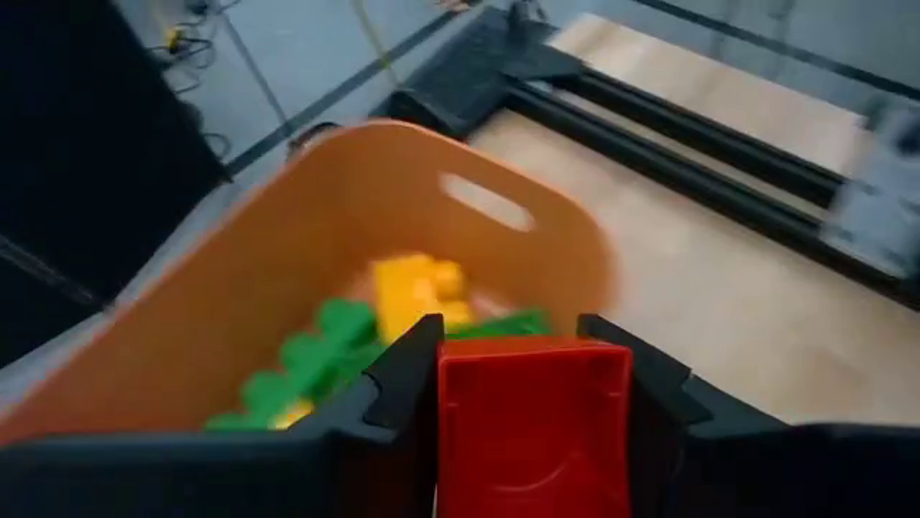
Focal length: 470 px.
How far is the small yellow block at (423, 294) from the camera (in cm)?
31.3
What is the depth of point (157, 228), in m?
1.35
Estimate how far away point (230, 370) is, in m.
0.28
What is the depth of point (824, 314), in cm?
31.6
